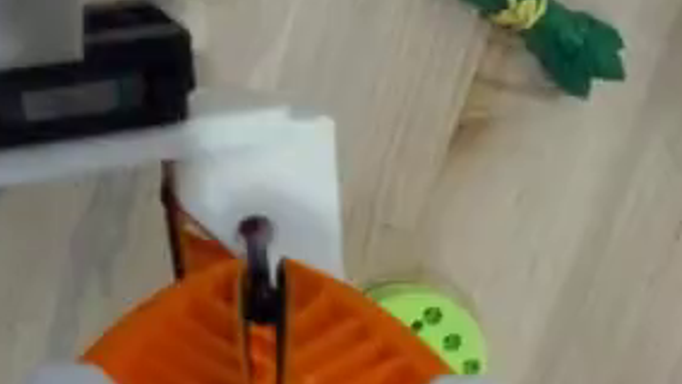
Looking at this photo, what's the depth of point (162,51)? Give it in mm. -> Its depth is about 182mm.
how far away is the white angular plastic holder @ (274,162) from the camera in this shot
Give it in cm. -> Estimated at 21.1cm.
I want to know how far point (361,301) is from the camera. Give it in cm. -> It's about 19.2cm away.
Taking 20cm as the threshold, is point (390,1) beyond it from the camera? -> Yes
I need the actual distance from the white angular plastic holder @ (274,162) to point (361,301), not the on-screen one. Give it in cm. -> Around 4.2cm.
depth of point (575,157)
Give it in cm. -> Around 45.5cm.
